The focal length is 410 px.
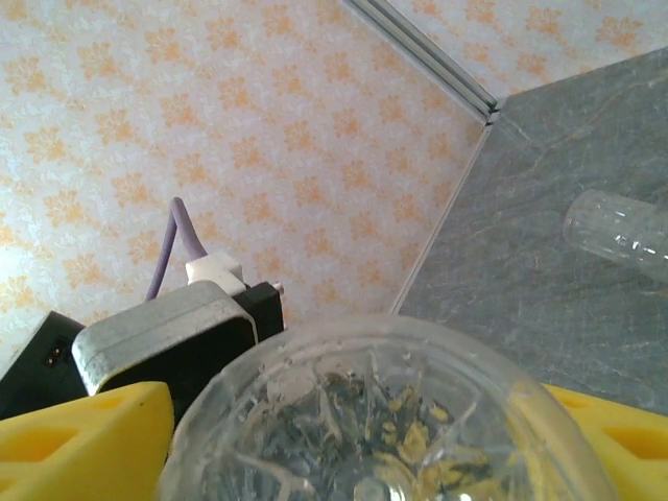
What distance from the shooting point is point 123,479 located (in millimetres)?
74

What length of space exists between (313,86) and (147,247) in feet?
1.264

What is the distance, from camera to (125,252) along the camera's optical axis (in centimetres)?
63.2

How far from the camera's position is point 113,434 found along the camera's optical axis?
2.78 inches

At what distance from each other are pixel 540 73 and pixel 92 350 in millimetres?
754

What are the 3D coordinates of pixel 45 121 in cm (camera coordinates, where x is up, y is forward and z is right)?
(17.9, 57.5, -41.7)

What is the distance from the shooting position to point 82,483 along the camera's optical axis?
63 mm

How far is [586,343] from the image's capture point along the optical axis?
40.1 cm

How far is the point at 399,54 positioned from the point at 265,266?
45.8 centimetres

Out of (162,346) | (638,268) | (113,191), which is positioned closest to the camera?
(162,346)

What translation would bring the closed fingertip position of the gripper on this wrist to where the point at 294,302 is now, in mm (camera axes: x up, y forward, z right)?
(-65, 647, -79)

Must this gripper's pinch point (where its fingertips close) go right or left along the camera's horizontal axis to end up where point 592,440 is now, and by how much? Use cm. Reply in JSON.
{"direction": "right", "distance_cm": 4.1}

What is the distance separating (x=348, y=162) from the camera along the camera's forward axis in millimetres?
742

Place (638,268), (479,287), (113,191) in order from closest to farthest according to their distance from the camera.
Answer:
1. (638,268)
2. (479,287)
3. (113,191)

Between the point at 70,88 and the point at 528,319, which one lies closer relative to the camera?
the point at 528,319

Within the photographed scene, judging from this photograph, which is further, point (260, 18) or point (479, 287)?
point (260, 18)

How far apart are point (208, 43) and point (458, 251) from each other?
0.511 m

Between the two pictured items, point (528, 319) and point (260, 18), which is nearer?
point (528, 319)

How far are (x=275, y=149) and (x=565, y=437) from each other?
670mm

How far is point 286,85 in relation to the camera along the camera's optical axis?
2.250ft

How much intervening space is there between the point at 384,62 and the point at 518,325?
51.8cm

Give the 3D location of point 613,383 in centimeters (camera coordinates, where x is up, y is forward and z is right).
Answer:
(-12.3, 36.3, 24.7)

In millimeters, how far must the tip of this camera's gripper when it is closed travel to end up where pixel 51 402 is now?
136

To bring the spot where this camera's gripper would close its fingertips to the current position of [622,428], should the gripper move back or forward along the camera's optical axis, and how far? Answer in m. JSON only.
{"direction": "back", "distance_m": 0.023}

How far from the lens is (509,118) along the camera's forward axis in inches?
27.55

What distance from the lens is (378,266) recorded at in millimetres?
791

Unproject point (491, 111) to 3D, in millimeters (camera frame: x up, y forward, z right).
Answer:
(269, 802, 302)
